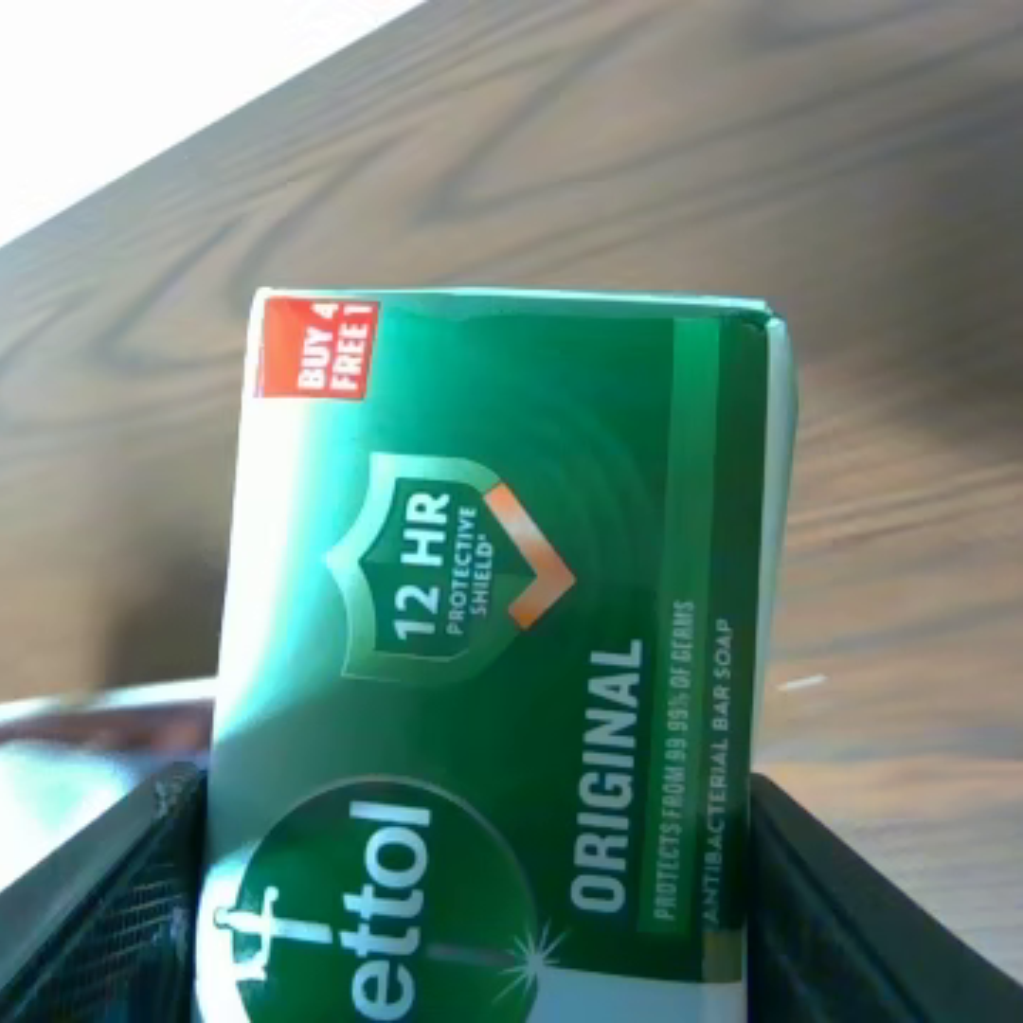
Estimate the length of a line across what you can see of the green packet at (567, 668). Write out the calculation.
True size ~ 4.8 cm
Edges: (222, 638), (760, 685)
Apparent size = sqrt((760 - 222)**2 + (685 - 638)**2) = 540 px
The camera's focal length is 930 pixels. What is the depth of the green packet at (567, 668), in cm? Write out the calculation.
Distance = focal length * true size / apparent size = 930 * 4.8 / 540 = 8.3 cm
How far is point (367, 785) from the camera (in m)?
0.080
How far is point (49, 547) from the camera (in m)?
0.452
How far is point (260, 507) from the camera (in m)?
0.087
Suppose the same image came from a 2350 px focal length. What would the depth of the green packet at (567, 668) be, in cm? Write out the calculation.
Distance = focal length * true size / apparent size = 2350 * 4.8 / 540 = 20.9 cm
